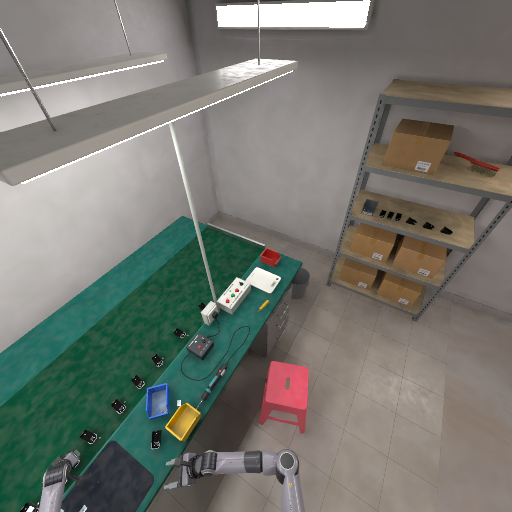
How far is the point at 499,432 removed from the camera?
5.818 ft

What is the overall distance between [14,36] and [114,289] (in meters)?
1.54

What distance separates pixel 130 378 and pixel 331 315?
1.81 metres

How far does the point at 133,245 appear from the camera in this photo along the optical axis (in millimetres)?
2538

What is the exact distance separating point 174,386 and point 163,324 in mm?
405

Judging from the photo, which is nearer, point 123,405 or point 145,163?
point 123,405

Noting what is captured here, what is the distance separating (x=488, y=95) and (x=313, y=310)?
196.5 cm

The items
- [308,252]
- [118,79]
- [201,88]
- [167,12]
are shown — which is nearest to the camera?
[201,88]

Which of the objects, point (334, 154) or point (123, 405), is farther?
point (334, 154)

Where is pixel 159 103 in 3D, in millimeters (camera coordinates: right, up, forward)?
(-270, 427, 698)

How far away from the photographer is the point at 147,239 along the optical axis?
2.67 meters

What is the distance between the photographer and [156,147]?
7.767 ft

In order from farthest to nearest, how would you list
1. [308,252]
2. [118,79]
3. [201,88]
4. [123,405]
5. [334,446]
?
[308,252]
[118,79]
[334,446]
[123,405]
[201,88]

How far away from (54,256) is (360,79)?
8.736 ft

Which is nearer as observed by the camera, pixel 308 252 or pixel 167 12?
pixel 167 12

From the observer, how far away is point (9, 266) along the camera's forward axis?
5.601ft

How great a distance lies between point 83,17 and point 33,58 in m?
0.43

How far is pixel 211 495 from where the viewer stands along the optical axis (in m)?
1.58

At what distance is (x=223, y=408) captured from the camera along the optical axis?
75.76 inches

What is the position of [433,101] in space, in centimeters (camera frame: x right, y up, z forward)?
(96.7, 84.2, 135.9)

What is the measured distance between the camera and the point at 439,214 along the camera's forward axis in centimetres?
202.4

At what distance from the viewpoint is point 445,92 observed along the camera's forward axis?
145.6 cm

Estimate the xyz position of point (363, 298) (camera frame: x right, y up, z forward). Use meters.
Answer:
(1.120, -0.443, 2.600)
